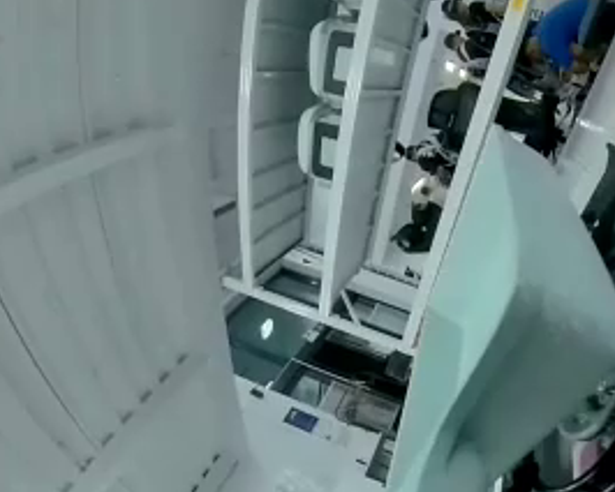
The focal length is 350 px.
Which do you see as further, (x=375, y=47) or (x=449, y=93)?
(x=449, y=93)

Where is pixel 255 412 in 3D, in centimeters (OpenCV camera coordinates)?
(-82.9, 227.7, 467.1)

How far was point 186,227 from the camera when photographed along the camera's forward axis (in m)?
2.639

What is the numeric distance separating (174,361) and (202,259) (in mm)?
952

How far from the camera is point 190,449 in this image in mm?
3313

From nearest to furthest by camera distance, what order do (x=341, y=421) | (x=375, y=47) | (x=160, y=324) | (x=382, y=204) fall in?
1. (x=375, y=47)
2. (x=382, y=204)
3. (x=160, y=324)
4. (x=341, y=421)

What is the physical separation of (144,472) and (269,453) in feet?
5.713

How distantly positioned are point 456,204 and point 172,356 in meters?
2.672

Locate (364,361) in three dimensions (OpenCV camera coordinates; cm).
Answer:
(92.8, 196.3, 577.5)

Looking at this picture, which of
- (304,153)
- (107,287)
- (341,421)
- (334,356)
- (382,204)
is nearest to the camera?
(304,153)

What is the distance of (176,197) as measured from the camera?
2.534 metres

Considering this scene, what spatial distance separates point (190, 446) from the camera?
3304 mm

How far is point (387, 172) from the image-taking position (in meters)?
1.827

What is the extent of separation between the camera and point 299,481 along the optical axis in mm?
3490

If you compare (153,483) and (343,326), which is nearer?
(343,326)

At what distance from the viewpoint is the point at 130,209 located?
90.66 inches

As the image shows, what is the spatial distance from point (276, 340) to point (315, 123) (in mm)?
5179

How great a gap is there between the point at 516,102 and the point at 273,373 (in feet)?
16.351

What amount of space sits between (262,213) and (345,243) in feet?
1.415

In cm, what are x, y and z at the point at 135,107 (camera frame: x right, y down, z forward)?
(-102.1, -84.1, 213.7)

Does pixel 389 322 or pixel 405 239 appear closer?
pixel 405 239

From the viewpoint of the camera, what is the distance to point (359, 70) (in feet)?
3.762

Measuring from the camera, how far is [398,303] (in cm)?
673.9
